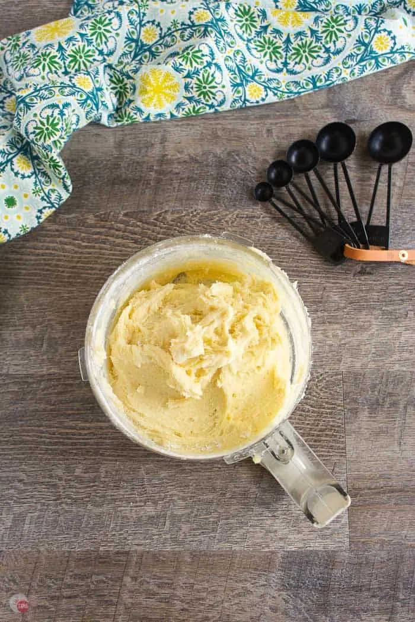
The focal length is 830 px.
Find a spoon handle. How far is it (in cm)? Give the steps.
Location: (355, 204)
Edges: (342, 162), (368, 249)
Span in the image = sqrt((368 - 342)^2 + (249 - 162)^2) = 91 px
Actual span ≈ 8.4 cm
Depth = focal length * actual span / span in the image = 830 * 8.4 / 91 = 76.6 cm
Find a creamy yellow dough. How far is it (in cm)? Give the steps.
Location: (201, 360)
Edges: (170, 449), (231, 272)
Span in the image = sqrt((231 - 170)^2 + (449 - 272)^2) = 187 px
Actual span ≈ 16.0 cm
Depth = focal length * actual span / span in the image = 830 * 16.0 / 187 = 71.0 cm
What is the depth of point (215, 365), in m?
0.68
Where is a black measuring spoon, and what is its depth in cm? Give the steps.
Location: (337, 153)
Edges: (330, 124), (367, 248)
Span in the image = sqrt((367 - 330)^2 + (248 - 124)^2) = 129 px
Actual span ≈ 12.2 cm
Depth = focal length * actual span / span in the image = 830 * 12.2 / 129 = 78.5 cm
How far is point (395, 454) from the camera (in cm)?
77.2
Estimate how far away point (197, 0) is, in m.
0.78
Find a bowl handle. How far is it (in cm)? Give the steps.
Location: (302, 474)
Edges: (268, 436), (337, 515)
Span in the image = sqrt((337 - 268)^2 + (515 - 436)^2) = 105 px
Actual span ≈ 9.1 cm
Depth = focal length * actual span / span in the image = 830 * 9.1 / 105 = 71.9 cm
